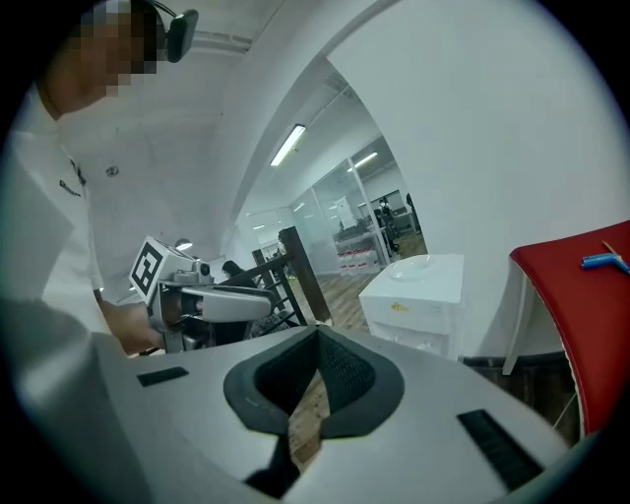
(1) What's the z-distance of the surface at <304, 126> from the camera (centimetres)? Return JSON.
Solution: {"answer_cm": 206.6}
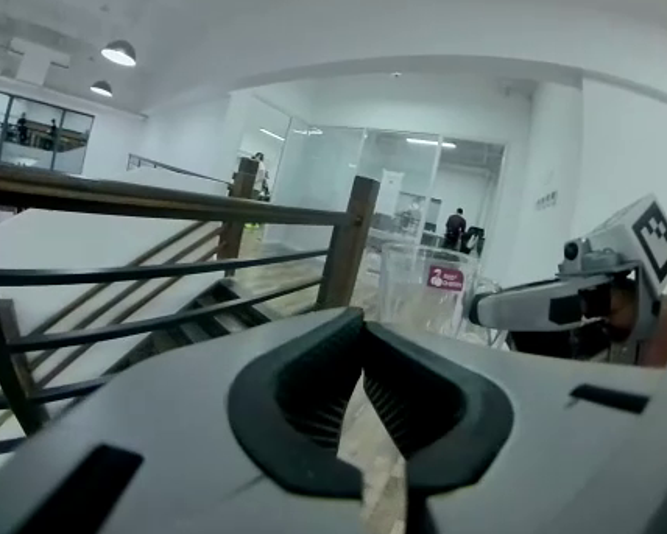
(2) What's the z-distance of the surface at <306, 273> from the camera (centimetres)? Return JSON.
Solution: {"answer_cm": 333.2}
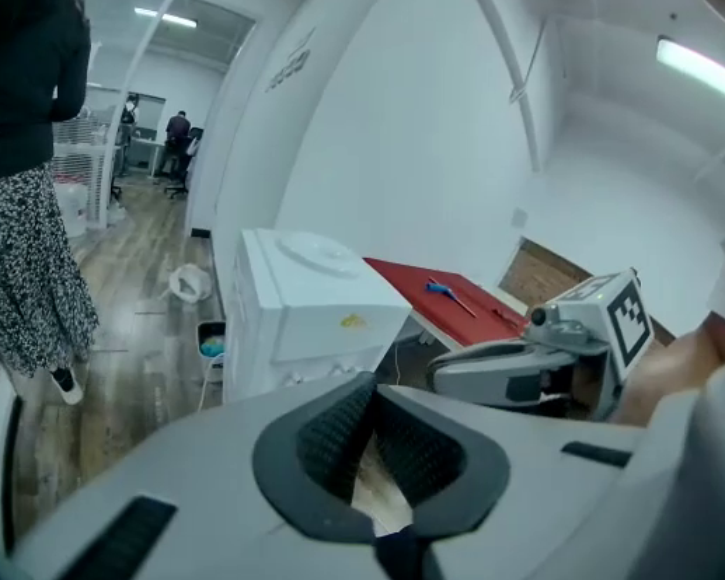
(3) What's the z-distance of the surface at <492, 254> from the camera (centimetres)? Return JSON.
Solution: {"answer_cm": 202.3}
